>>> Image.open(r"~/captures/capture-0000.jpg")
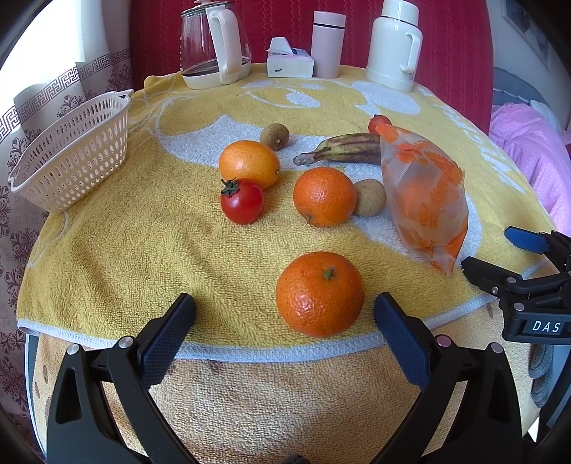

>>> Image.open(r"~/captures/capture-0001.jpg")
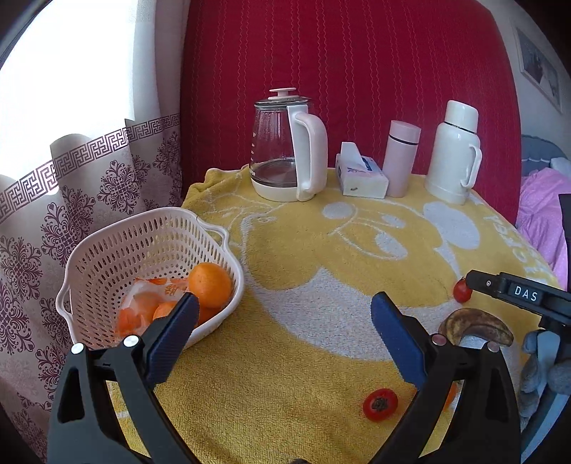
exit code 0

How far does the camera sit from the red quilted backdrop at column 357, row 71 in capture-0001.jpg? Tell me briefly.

Estimated at 62.9 cm.

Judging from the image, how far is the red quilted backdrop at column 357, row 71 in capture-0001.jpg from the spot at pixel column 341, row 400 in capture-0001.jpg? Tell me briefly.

Close to 92.7 cm.

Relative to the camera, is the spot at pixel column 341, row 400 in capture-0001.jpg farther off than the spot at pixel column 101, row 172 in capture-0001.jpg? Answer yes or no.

No

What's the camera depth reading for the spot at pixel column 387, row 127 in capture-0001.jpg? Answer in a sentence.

It's roughly 70.1 cm from the lens.

